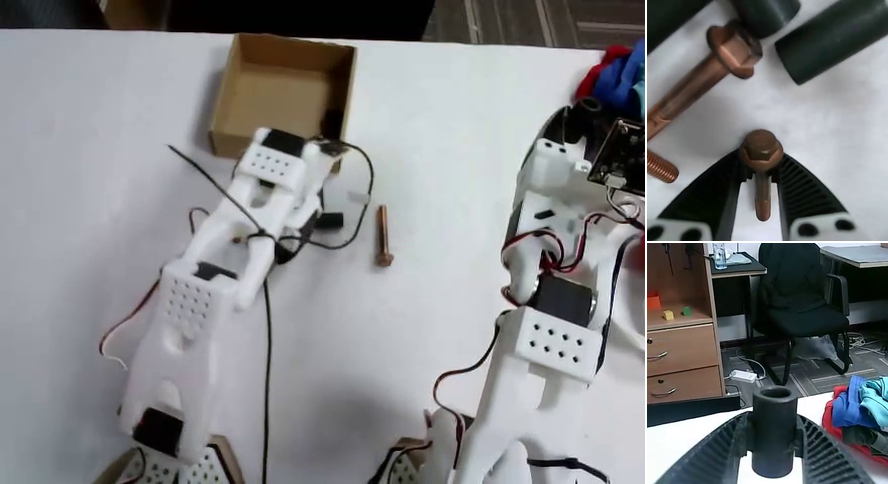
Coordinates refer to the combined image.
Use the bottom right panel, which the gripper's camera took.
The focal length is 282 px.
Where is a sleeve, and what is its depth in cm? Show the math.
Position in the image: (773, 410)
Endpoints: (773, 478), (775, 385)
Apparent span = √((775 - 773)² + (478 - 385)²) = 93 px
Physical span ≈ 4.2 cm
Distance from the camera = focal length × physical span / apparent span = 282 × 4.2 / 93 = 12.7 cm
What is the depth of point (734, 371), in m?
1.967
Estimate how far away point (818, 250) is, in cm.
188.6
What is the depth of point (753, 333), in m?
2.100
